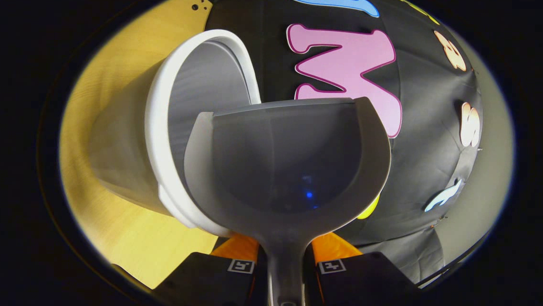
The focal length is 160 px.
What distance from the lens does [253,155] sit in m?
0.153

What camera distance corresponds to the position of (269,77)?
34.8 cm

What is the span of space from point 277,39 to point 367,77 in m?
0.252

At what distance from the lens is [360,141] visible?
0.445 ft

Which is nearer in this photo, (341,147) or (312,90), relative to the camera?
(341,147)

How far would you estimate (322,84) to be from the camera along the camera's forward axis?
0.316 meters

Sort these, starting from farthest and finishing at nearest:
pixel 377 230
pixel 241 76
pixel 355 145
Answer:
1. pixel 377 230
2. pixel 241 76
3. pixel 355 145

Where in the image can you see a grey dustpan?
[287, 169]

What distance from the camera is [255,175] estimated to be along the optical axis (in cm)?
14.7

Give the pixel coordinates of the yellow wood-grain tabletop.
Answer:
(116,227)

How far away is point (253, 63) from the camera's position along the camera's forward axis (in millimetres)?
343

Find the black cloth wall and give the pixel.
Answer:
(425, 88)

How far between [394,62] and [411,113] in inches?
6.56

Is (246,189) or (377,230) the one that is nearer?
(246,189)

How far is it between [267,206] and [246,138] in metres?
0.080

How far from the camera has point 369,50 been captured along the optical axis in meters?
0.235

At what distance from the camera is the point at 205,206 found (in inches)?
4.36

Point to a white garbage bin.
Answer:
(168,121)

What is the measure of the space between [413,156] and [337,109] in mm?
396

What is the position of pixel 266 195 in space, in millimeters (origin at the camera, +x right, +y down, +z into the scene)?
(-5, 46, 140)

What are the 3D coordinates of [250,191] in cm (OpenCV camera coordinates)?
(-2.1, 4.3, 14.3)
